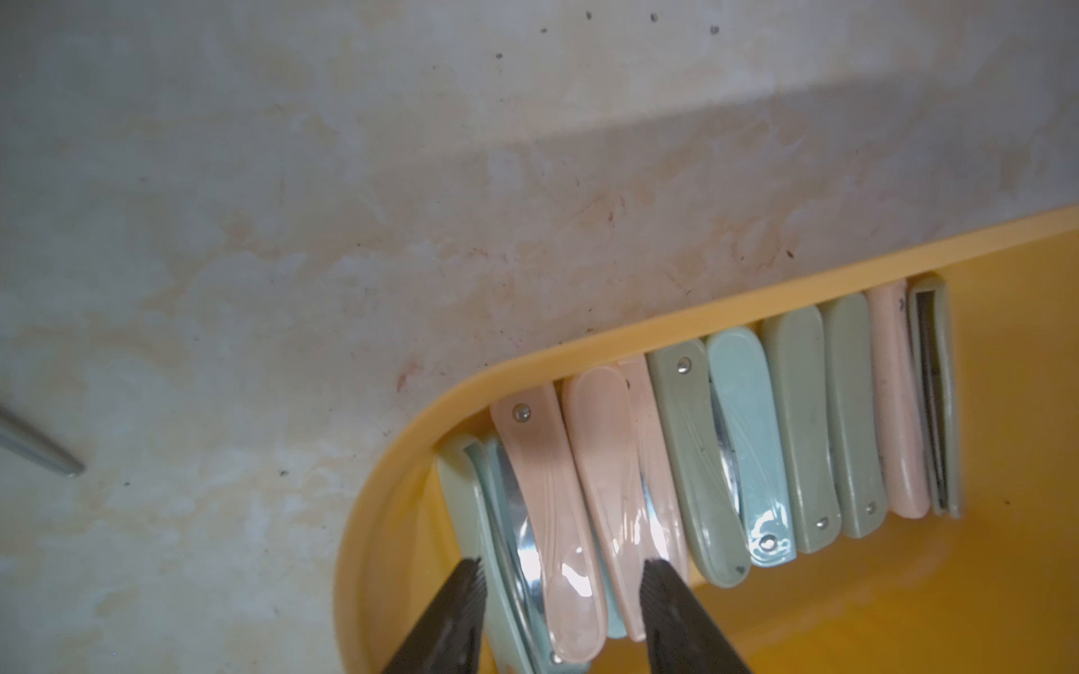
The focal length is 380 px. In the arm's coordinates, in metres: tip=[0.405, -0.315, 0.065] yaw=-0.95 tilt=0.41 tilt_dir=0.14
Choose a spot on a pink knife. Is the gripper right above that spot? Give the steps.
Pink knife: at (556, 496)
Spot straight below the gripper: (533, 515)
Offset right in the image ≈ 0.008 m
Offset up in the image ≈ 0.004 m
Image right, in the arm's axes = (cos(yaw), sin(yaw)) = (cos(-0.95), sin(-0.95)) = (0.582, -0.813)
Image up, in the arm's axes = (-sin(yaw), cos(yaw)) = (0.813, 0.582)
Move = offset right × image right + offset up × image up = 0.008 × (0.582, -0.813) + 0.004 × (0.813, 0.582) = (0.008, -0.004) m
Goal = tip + move = (0.405, -0.315) + (0.008, -0.004) = (0.413, -0.319) m
Distance to move = √(0.008² + (-0.004)²) = 0.009 m
Lined up (within 0.02 m)? 0.009 < 0.02, so yes
